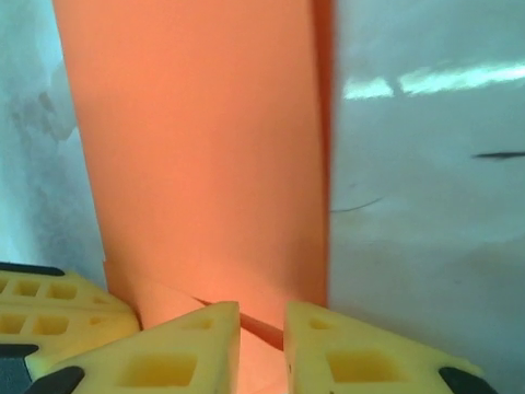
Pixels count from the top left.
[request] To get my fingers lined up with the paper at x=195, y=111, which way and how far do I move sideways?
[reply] left: 1.7 centimetres
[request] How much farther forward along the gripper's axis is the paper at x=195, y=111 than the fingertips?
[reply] 3.4 centimetres
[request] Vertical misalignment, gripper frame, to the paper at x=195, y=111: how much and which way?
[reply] up: 3.6 centimetres
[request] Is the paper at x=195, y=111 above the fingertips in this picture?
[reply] yes
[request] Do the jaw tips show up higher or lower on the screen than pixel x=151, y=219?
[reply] lower
